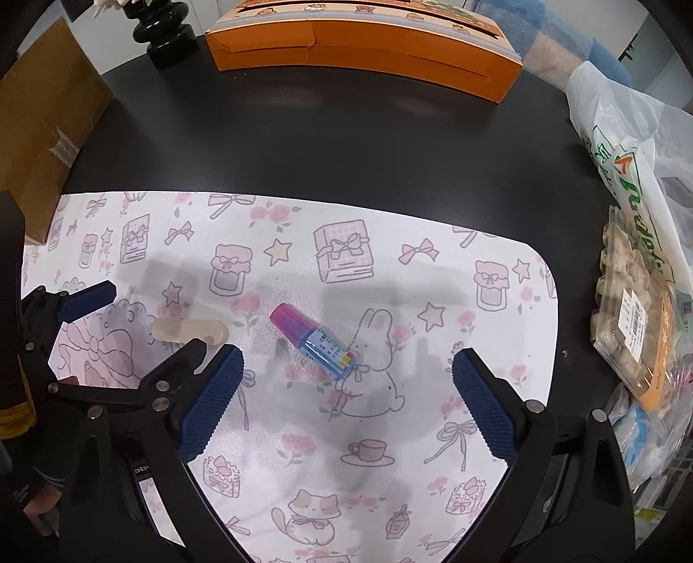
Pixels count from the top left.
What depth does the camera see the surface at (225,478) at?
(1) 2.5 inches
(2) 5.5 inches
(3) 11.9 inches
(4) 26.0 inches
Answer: 2
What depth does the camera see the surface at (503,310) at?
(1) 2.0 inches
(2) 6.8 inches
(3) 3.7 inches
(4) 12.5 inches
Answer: 2
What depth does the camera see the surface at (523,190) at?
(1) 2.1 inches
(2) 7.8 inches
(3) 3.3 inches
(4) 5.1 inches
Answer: 2
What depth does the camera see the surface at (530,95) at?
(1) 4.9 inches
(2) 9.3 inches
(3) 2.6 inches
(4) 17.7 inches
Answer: 2
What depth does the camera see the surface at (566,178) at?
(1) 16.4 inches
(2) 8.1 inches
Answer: 2
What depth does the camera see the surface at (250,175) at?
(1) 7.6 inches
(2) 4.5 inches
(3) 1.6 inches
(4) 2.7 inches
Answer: 1
